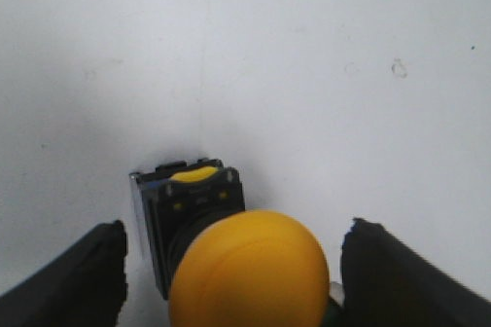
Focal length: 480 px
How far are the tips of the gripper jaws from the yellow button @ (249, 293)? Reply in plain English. The yellow button @ (249, 293) lies roughly 1.1 cm from the fingertips.
